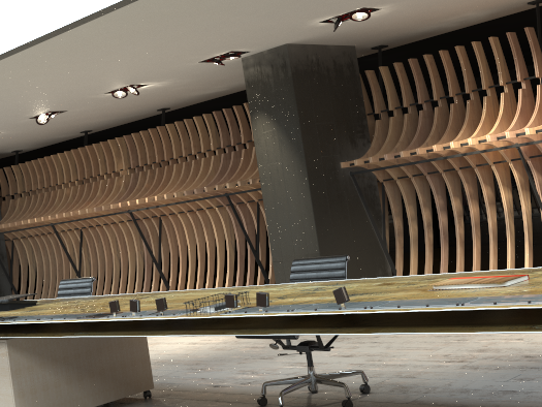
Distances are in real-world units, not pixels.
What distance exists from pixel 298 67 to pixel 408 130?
1412 mm

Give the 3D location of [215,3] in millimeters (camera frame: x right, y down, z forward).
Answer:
(-416, -1495, 6786)

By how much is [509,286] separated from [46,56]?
16.6 ft

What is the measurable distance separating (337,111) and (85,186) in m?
5.52

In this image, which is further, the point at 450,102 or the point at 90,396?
the point at 450,102

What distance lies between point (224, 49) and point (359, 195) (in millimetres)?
2113

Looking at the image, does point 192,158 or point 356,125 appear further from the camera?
point 192,158

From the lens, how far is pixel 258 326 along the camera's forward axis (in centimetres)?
434

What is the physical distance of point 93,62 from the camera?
833 centimetres

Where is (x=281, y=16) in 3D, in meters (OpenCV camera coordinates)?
(0.09, -1.57, 7.64)

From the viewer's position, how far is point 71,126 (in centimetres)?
1295

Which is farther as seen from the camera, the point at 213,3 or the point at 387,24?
the point at 387,24

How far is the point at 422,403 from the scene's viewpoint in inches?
208

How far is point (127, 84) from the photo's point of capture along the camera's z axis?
32.6 ft

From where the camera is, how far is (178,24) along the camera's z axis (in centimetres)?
729

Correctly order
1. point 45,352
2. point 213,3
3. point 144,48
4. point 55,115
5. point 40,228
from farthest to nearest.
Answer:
point 40,228
point 55,115
point 144,48
point 213,3
point 45,352

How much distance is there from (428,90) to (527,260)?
8.49 metres

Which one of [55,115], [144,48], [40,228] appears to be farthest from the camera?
[40,228]

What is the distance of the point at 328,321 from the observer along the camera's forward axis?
4178mm

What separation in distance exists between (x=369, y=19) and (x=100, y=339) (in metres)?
3.99

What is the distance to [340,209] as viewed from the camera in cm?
931

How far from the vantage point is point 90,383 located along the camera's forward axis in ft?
20.1

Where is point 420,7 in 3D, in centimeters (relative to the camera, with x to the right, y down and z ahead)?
(134, -176, 829)
